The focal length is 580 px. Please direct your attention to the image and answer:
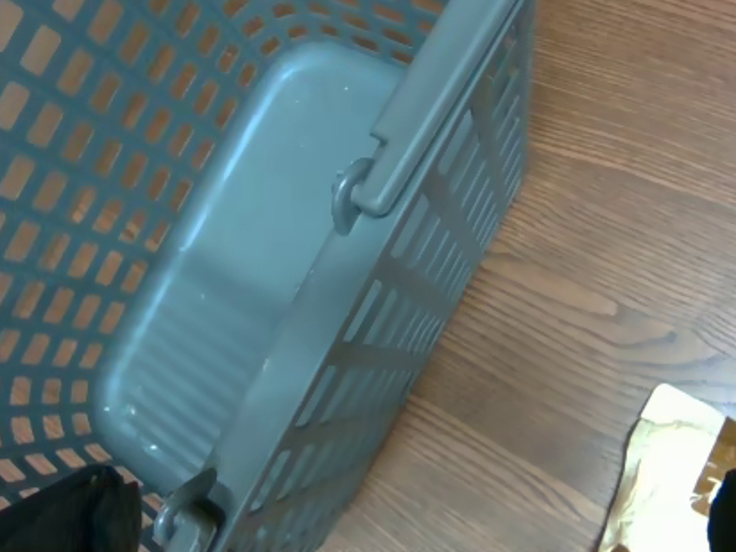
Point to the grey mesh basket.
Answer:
[283,241]

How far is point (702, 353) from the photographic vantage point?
35.5cm

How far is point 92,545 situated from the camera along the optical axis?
0.288 feet

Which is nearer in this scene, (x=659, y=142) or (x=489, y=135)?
(x=489, y=135)

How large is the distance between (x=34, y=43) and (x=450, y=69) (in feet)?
0.884

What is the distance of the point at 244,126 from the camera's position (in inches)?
18.93

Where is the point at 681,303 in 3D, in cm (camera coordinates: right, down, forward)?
(20.5, 1.8, 36.5)

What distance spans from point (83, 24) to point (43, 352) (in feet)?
0.738

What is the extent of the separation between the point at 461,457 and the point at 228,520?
0.269 m

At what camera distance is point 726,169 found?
14.64 inches

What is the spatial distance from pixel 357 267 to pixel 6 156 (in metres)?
0.278

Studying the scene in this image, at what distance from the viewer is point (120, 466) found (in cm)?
45.0

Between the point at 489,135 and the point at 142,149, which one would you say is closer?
the point at 489,135

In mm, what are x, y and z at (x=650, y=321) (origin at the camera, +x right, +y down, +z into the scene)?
(187, 30, 370)

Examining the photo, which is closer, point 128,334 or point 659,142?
point 659,142

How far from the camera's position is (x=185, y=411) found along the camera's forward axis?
1.509 ft

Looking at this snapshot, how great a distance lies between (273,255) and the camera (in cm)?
45.9

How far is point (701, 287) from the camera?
14.29 inches
